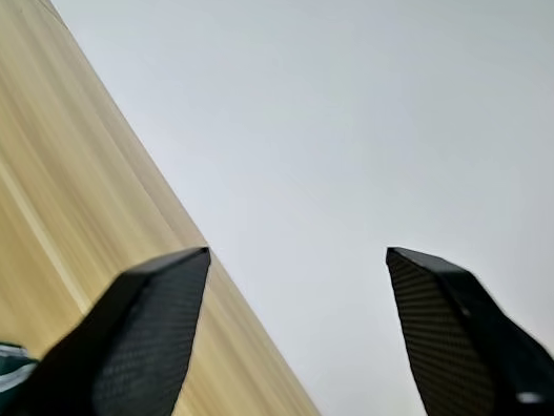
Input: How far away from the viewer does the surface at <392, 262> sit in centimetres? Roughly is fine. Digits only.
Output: 9
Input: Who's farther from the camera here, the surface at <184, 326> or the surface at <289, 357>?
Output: surface at <289, 357>
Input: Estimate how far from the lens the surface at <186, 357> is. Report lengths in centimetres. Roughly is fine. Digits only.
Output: 9
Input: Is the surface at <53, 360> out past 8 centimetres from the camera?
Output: No
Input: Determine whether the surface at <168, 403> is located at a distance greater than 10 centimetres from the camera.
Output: No
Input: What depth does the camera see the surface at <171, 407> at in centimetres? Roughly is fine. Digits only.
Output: 8
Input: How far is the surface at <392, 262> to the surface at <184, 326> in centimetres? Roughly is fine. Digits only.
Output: 6
